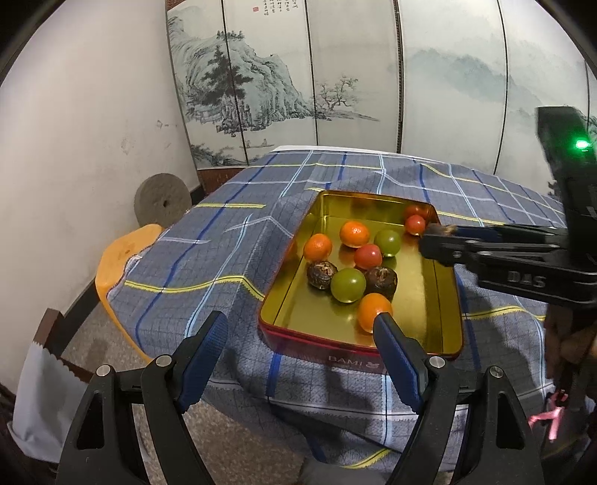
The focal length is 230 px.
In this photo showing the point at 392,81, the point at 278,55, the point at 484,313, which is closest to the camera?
the point at 484,313

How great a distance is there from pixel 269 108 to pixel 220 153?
0.519m

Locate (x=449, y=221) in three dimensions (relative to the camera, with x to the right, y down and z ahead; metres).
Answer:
(0.260, -0.053, 0.333)

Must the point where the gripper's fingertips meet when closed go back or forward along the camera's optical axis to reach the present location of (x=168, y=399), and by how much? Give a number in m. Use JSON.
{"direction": "back", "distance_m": 0.078}

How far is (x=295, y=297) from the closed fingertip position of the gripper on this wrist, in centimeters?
12.0

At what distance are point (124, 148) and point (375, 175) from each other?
150.8 cm

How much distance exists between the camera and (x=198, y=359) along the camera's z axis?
77mm

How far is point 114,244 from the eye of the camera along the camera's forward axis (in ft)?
2.185

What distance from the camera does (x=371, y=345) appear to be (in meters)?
0.199

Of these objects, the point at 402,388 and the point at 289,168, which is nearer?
the point at 402,388

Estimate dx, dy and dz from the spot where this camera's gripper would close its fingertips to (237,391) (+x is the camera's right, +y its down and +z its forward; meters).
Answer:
(-0.049, 0.076, 0.022)

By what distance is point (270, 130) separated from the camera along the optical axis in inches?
48.29

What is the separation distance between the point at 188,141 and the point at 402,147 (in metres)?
1.503

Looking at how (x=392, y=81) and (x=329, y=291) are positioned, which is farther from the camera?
(x=392, y=81)

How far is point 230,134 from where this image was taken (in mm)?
1321

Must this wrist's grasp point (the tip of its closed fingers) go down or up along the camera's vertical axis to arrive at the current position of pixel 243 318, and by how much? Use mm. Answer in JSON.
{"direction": "down", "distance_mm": 29}

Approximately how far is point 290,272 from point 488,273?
0.193m

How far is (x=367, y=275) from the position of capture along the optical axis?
0.237 meters

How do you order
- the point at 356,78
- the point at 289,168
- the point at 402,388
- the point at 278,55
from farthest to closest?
the point at 278,55, the point at 356,78, the point at 289,168, the point at 402,388

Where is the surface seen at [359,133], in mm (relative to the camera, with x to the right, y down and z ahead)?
(289, -572, 975)

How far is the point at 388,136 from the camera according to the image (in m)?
0.879

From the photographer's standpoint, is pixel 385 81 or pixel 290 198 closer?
pixel 290 198

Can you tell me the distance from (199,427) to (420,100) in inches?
59.32

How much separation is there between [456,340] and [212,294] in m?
0.233

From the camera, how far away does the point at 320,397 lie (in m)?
0.163

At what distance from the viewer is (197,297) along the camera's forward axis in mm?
226

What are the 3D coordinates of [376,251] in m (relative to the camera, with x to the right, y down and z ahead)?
(0.089, -0.001, 0.256)
